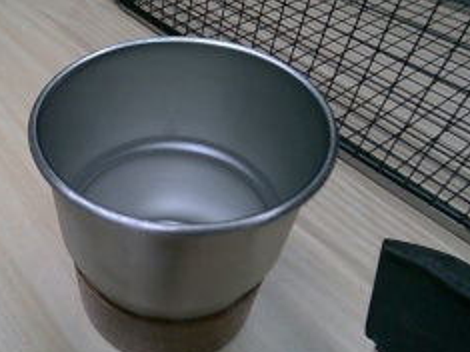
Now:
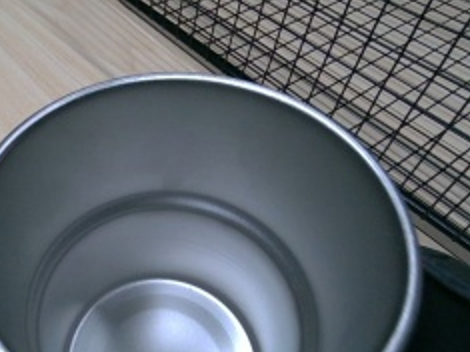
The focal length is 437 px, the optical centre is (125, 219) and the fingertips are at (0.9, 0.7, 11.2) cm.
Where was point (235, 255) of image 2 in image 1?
[216, 186]
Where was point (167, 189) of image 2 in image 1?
[168, 134]
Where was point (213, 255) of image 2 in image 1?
[200, 191]
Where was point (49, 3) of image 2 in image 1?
[60, 11]
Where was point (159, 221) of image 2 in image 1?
[161, 163]
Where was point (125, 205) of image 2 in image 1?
[136, 148]
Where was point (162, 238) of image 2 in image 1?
[163, 179]
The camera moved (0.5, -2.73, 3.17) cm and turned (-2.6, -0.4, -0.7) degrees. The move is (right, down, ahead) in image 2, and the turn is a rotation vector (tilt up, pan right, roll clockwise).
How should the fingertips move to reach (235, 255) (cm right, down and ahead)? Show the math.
Same point in image 1: (216, 186)
Lens distortion: small
Corrected for the turn = (216, 186) rotated by (2.6, 0.4, 0.7) degrees = (220, 167)
Parallax in y = 167 − 255 = -88 px
Pixels from centre = 167 − 219 = -52 px
Depth = (focal length × move down − pixels from centre × move ahead) ÷ parallax = (437 × (-2.73) − (-52) × 3.17) ÷ (-88) = (-1193.01 − (-164.84)) ÷ (-88) = -1028.17 ÷ (-88) = 11.7 cm
Right of the camera = (x − centre x) × depth ÷ focal length = (235 − 125) × 11.7 ÷ 437 = 2.9 cm
Down from the camera = (y − centre y) × depth ÷ focal length = (255 − 219) × 11.7 ÷ 437 = 1.0 cm
Offset = (right, down, depth) − fingertips = (2.9, 1.0, 11.7) − (0.9, 0.7, 11.2) = (2.0, 0.3, 0.5) cm
If I closed now, would that point be between the fingertips? maybe
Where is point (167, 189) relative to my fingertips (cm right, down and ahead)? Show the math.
Same point in image 1: (168, 134)
Lens distortion: small
Corrected for the turn = (168, 134) rotated by (2.6, 0.4, 0.7) degrees = (173, 114)
Parallax in y = 114 − 189 = -75 px
Pixels from centre = 114 − 219 = -105 px
Depth = (focal length × move down − pixels from centre × move ahead) ÷ parallax = (437 × (-2.73) − (-105) × 3.17) ÷ (-75) = (-1193.01 − (-332.85)) ÷ (-75) = -860.16 ÷ (-75) = 11.5 cm
Right of the camera = (x − centre x) × depth ÷ focal length = (167 − 125) × 11.5 ÷ 437 = 1.1 cm
Down from the camera = (y − centre y) × depth ÷ focal length = (189 − 219) × 11.5 ÷ 437 = -0.8 cm
Offset = (right, down, depth) − fingertips = (1.1, -0.8, 11.5) − (0.9, 0.7, 11.2) = (0.2, -1.5, 0.3) cm
If I closed now, would that point be between the fingertips? maybe
